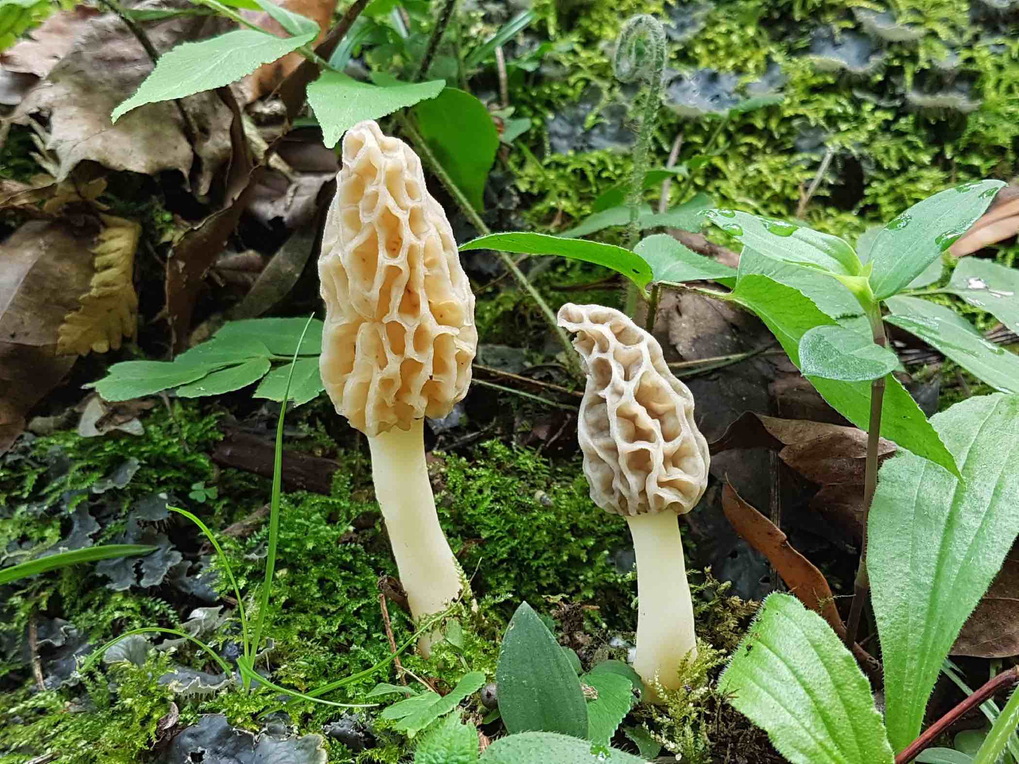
For a 0.63 inches opening, is the morel mushroom located at (396, 341) narrow enough? (Y/N)
N.
For a 1 inch opening, is the cream-colored stem located at (413, 522) narrow enough? (Y/N)
Y.
Depth estimate for the cream-colored stem located at (413, 522), please. Answer in inches.
Approx. 8.9 inches.
Find the true width of the plant stem located at (867, 477). Answer in inches.
Approx. 0.1 inches.
Quick one: the cream-colored stem located at (413, 522) or the morel mushroom located at (396, 341), which is bigger?
The morel mushroom.
Estimate the physical length of the green leaf located at (834, 392) from the picture. Answer in inches.
Approx. 2.3 inches.
